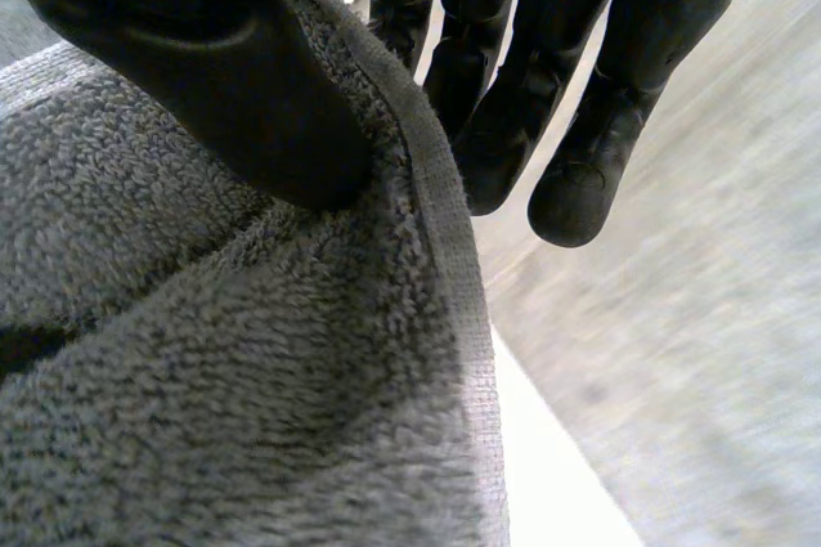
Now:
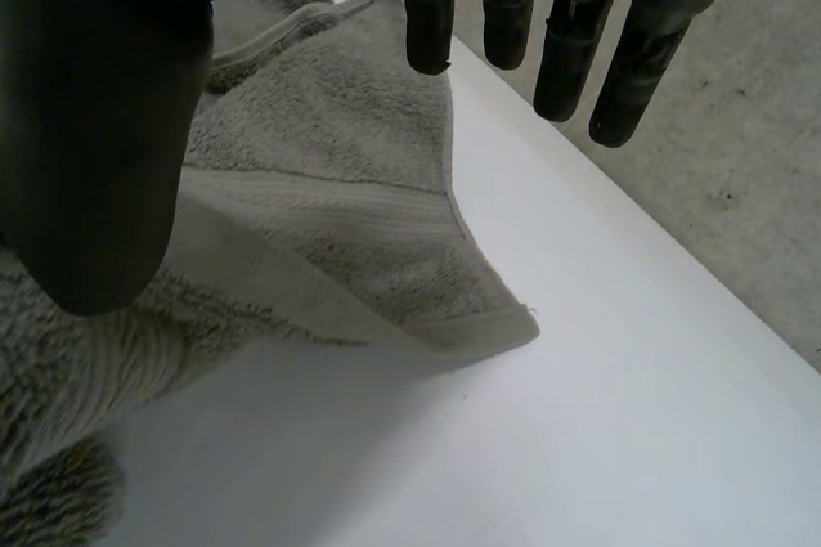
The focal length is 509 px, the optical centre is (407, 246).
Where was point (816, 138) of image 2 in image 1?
[671, 357]
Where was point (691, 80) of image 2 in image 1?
[580, 281]
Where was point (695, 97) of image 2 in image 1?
[582, 296]
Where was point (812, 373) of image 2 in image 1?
out of view
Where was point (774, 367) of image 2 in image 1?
out of view
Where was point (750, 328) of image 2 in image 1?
[599, 522]
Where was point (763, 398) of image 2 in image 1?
out of view
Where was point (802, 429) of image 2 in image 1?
out of view
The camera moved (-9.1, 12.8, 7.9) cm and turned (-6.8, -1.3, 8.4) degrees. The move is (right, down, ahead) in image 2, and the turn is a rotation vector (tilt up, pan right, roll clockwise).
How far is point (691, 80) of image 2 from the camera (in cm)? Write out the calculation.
Same point in image 1: (580, 281)
Lens distortion: small
Without the rotation = (580, 281) rotated by (6.8, 1.3, -8.4) degrees = (592, 194)
Shift in y = 194 - 80 = 114 px
Pixels from centre = 194 - 246 = -52 px
Depth = (focal length × move down - pixels from centre × move ahead) / shift = (509 × 12.8 - (-52) × 7.9) / 114 = (6515.2 - (-410.8)) / 114 = 6926 / 114 = 60.8 cm
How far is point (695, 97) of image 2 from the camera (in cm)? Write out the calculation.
Same point in image 1: (582, 296)
Lens distortion: small
Without the rotation = (582, 296) rotated by (6.8, 1.3, -8.4) degrees = (596, 209)
Shift in y = 209 - 97 = 112 px
Pixels from centre = 209 - 246 = -37 px
Depth = (focal length × move down - pixels from centre × move ahead) / shift = (509 × 12.8 - (-37) × 7.9) / 112 = (6515.2 - (-292.3)) / 112 = 6807.5 / 112 = 60.8 cm
